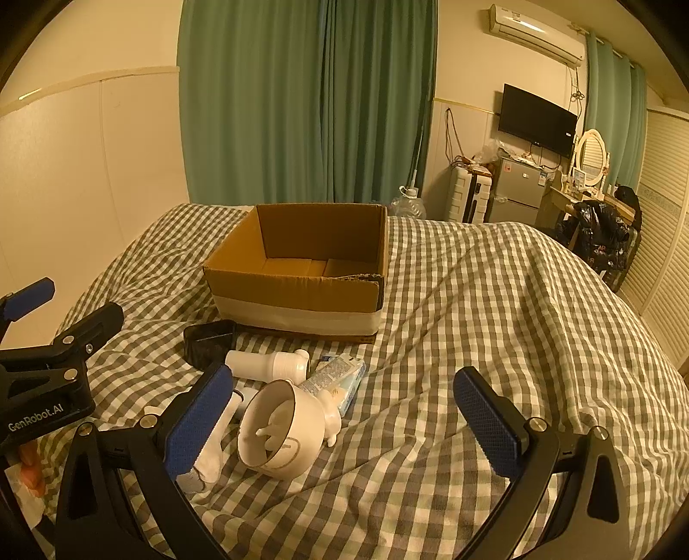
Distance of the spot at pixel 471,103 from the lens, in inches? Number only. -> 62.7
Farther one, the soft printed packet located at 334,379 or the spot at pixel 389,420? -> soft printed packet located at 334,379
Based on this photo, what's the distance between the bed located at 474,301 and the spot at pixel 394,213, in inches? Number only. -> 57.3
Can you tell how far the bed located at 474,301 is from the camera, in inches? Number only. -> 12.7
